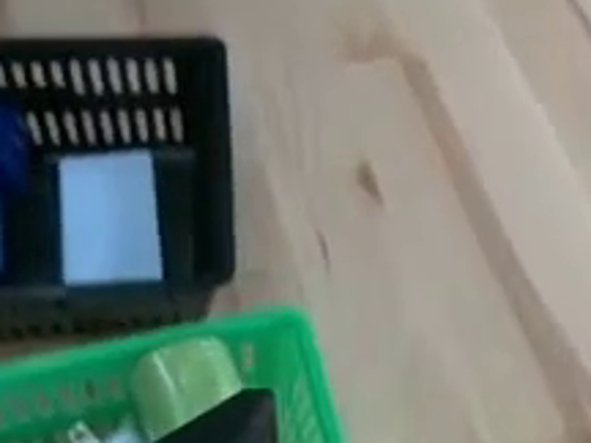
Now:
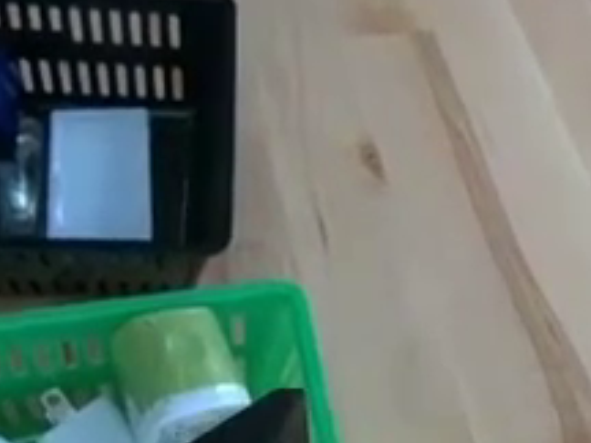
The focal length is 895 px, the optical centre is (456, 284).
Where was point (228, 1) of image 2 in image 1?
[218, 44]
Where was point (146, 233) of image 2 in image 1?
[156, 270]
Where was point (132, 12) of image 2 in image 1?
[129, 62]
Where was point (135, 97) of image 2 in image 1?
[138, 141]
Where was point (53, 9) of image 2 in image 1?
[55, 66]
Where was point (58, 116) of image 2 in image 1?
[67, 165]
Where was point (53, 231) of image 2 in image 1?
[68, 275]
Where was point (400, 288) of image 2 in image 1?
[403, 304]
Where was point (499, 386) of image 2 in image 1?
[504, 392]
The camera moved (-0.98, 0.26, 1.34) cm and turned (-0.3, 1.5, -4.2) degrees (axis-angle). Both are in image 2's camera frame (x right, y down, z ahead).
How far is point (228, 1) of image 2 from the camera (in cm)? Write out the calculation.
Same point in image 1: (218, 44)
Lens distortion: small
With the camera's turn undone = (218, 44) rotated by (0.3, -1.5, 4.2) degrees = (211, 19)
Parallax in y = 19 - 1 = 18 px
Pixels from centre = 19 - 284 = -265 px
Depth = (focal length · move down - pixels from centre · move ahead) / parallax = (895 · 0.26 - (-265) · 1.34) / 18 = (232.7 - (-355.1)) / 18 = 587.8 / 18 = 32.7 cm
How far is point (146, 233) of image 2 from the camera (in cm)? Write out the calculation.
Same point in image 1: (156, 270)
Lens distortion: small
With the camera's turn undone = (156, 270) rotated by (0.3, -1.5, 4.2) degrees = (132, 242)
Parallax in x = 132 - 146 = -14 px
Pixels from centre = 132 - 456 = -324 px
Depth = (focal length · move right - pixels from centre · move ahead) / parallax = (895 · (-0.98) - (-324) · 1.34) / (-14) = (-877.1 - (-434.16)) / (-14) = -442.94 / (-14) = 31.6 cm
